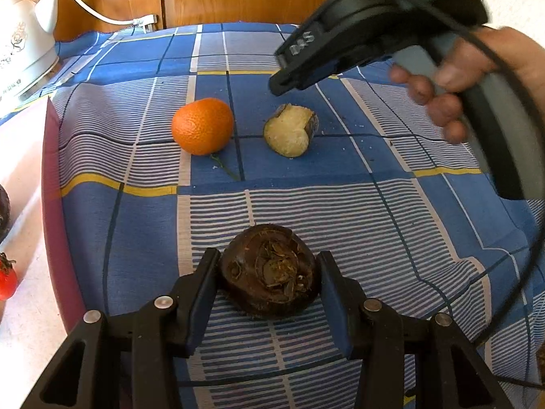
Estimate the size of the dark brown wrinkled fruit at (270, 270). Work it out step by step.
True size ≈ 4.0 cm
Edges: (234, 302), (304, 243)
Apparent size = √((304 - 234)² + (302 - 243)²) = 92 px
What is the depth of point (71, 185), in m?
0.121
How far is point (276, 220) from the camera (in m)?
0.141
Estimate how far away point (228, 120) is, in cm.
15.5
